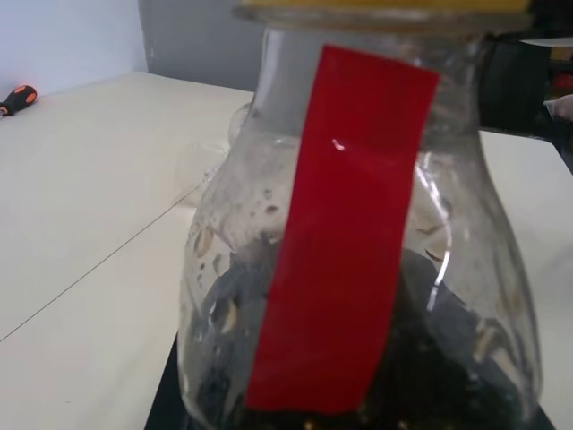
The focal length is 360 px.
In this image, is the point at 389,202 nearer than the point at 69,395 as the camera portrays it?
Yes

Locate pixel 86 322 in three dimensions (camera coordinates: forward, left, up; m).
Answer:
(0.218, 0.126, -0.068)

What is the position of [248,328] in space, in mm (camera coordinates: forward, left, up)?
(70, 8, -22)

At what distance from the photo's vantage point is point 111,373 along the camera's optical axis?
0.191m

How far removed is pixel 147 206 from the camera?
330 mm

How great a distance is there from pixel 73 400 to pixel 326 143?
0.193 m

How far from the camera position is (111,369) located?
0.633ft

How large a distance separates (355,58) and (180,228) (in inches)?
10.25

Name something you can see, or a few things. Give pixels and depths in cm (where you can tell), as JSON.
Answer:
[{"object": "dark drink", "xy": [438, 349]}, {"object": "bottle", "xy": [359, 269], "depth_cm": 6.7}]

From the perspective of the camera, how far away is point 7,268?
254 millimetres

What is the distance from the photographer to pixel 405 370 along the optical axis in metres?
0.065

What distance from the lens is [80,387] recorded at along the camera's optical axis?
184 mm

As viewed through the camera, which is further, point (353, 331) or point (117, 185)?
point (117, 185)

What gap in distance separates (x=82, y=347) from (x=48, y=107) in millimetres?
500

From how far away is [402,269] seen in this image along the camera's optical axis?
7.2 centimetres

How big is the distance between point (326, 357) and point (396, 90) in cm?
5.4

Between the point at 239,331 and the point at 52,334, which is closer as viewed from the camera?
the point at 239,331

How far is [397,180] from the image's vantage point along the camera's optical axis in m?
0.070
